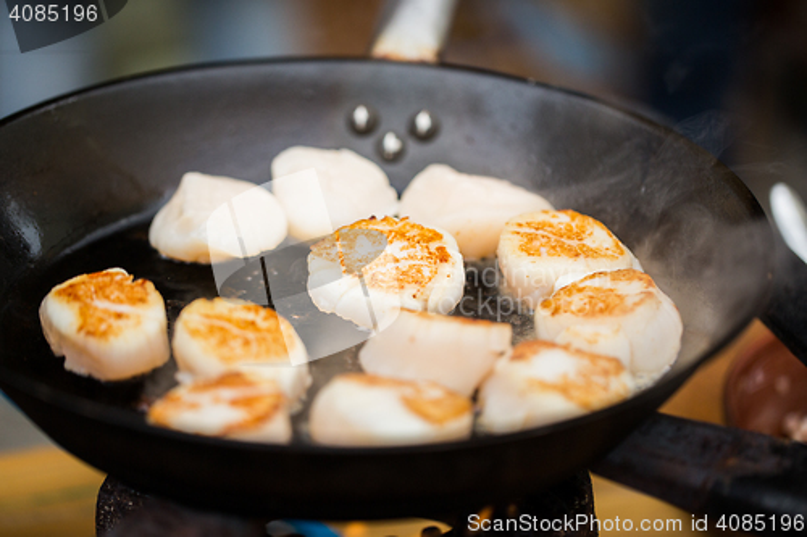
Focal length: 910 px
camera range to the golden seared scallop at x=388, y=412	24.7 centimetres
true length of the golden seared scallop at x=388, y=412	4.4 centimetres
